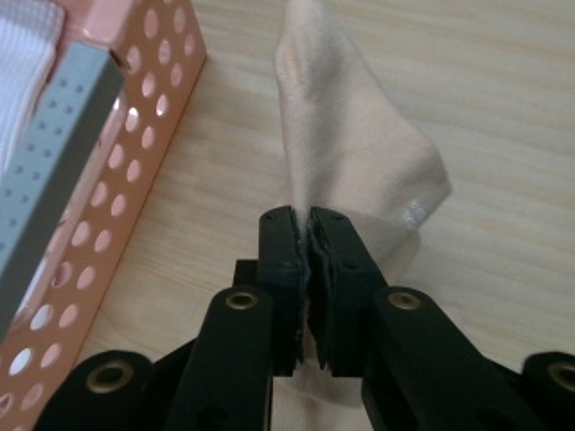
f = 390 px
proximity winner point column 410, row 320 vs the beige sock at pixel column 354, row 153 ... point column 410, row 320
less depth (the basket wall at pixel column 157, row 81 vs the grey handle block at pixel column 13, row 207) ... grey handle block
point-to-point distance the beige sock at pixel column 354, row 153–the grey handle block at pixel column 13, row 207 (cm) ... 9.9
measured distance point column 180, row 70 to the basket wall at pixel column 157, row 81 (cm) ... 2.0
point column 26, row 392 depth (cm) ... 12.9
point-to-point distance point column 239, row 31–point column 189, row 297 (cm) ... 13.0
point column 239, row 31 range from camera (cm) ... 19.2
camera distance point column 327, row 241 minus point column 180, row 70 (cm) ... -7.5
